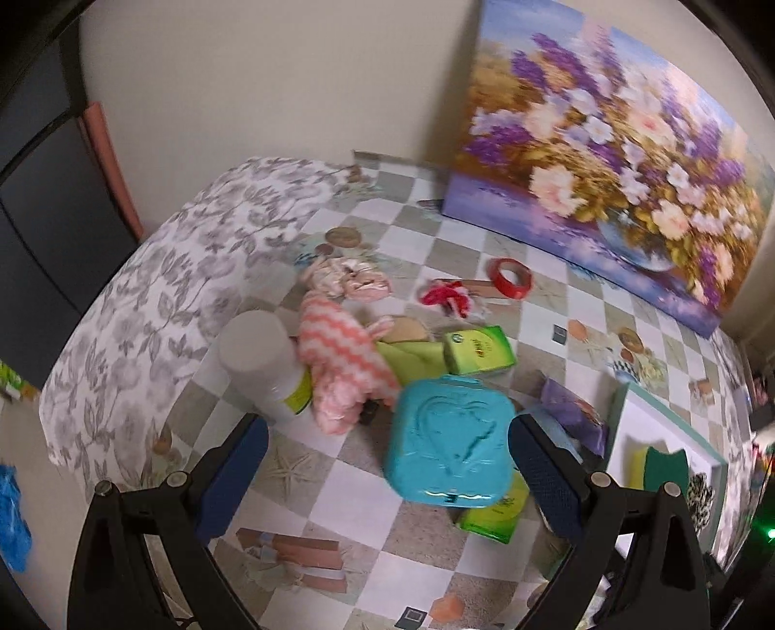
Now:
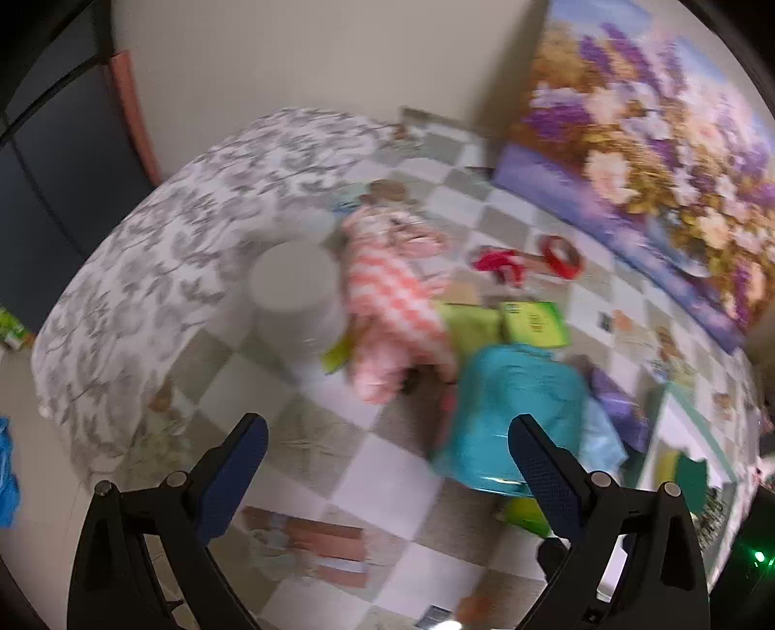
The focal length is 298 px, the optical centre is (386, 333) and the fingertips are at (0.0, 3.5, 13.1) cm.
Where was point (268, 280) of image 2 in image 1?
[234, 346]
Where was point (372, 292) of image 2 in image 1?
[318, 345]
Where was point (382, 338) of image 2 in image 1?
[335, 380]
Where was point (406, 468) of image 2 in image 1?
[370, 488]
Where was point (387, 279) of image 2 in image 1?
[331, 331]
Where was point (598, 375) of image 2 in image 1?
[550, 387]
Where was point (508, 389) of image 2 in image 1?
[433, 417]
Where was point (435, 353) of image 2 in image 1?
[380, 389]
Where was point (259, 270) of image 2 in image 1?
[227, 333]
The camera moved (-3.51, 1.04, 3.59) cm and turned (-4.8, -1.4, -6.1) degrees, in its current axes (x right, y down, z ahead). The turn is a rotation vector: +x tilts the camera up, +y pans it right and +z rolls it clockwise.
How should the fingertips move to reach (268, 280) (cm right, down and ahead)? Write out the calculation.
Same point in image 1: (234, 346)
Lens distortion: too large to triangulate
Estimated depth ≈ 14.7 cm
Right of the camera ≈ -6.2 cm
Down from the camera ≈ -2.8 cm
From the fingertips = (right, down, depth) - fingertips = (-6.2, -2.8, 14.7) - (0.0, 3.5, 13.1) = (-6.2, -6.3, 1.6) cm
Would the fingertips close on that exact spot? no
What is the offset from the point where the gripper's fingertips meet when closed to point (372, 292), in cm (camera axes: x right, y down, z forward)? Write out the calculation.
Same point in image 1: (318, 345)
Lens distortion: small
Corrected for the turn = (318, 345) rotated by (4.8, 1.4, 6.1) degrees = (326, 313)
Shift in x = 326 - 372 = -46 px
Pixels from centre = 326 - 386 = -60 px
Depth = (focal length * move right - pixels from centre * move ahead) / shift = (298 * (-3.51) - (-60) * 3.59) / (-46) = (-1045.98 - (-215.4)) / (-46) = -830.58 / (-46) = 18.1 cm
Right of the camera = (x - centre x) * depth / focal length = (372 - 386) * 18.1 / 298 = -0.9 cm
Down from the camera = (y - centre y) * depth / focal length = (292 - 333) * 18.1 / 298 = -2.5 cm
From the fingertips = (right, down, depth) - fingertips = (-0.9, -2.5, 18.1) - (0.0, 3.5, 13.1) = (-0.9, -6.0, 5.0) cm
Would the fingertips close on that exact spot? no
